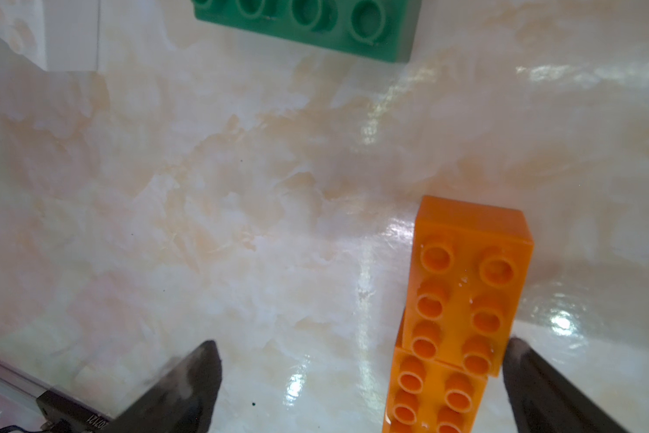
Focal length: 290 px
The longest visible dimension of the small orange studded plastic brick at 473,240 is 2.0 inches.
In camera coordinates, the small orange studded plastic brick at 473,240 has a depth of 3.2 inches.
